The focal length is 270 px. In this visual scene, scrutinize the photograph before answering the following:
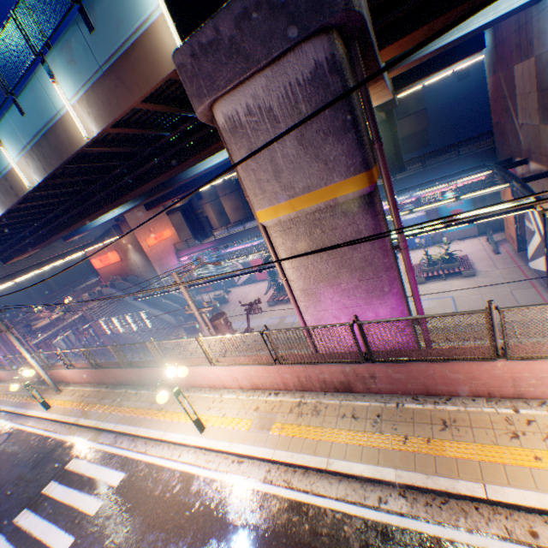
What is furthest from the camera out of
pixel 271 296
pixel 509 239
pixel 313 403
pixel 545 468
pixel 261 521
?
pixel 271 296

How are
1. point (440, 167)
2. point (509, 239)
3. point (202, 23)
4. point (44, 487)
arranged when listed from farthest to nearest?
1. point (440, 167)
2. point (509, 239)
3. point (44, 487)
4. point (202, 23)

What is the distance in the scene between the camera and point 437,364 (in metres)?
5.88

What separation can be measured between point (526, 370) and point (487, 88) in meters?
23.9

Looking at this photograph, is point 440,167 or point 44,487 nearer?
point 44,487

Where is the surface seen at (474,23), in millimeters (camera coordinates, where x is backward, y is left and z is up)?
(-10922, -8004, 9983)

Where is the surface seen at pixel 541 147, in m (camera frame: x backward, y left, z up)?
(-13.77, -13.45, 6.35)

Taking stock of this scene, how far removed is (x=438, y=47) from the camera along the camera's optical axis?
457 inches

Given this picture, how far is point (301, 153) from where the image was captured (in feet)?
21.2

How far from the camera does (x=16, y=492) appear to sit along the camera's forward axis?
9227 millimetres

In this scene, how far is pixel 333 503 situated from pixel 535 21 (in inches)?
770

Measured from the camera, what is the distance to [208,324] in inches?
465

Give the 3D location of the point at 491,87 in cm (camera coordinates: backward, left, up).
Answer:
(-1925, -1525, 1308)

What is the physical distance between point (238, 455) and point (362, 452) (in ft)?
10.5

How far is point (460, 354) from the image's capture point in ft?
18.2

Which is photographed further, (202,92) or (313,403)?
(313,403)

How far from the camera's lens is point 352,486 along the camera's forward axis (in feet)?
18.0

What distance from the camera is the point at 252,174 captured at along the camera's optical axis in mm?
7188

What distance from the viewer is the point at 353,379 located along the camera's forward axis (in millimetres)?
7012

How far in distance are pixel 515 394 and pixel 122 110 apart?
12.7 meters

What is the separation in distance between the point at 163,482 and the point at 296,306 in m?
6.13

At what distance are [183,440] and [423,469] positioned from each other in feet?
20.9
